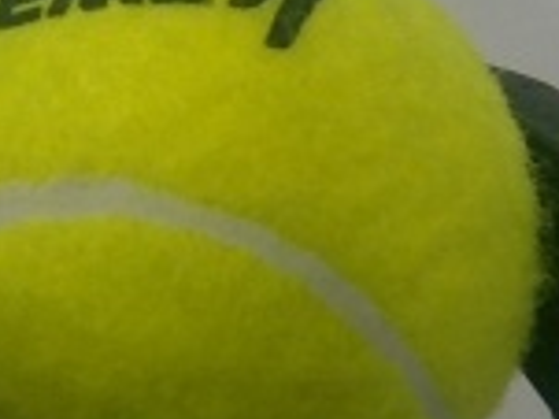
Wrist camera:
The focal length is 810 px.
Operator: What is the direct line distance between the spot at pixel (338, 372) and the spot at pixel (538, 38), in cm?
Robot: 14.3 cm.
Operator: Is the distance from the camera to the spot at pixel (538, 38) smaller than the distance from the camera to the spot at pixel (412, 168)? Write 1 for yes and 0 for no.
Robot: 0
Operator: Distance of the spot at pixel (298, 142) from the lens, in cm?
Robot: 6.2 cm.
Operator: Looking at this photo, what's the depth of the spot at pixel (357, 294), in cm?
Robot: 6.3 cm.
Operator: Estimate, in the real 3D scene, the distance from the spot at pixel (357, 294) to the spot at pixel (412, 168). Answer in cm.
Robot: 1.1 cm.
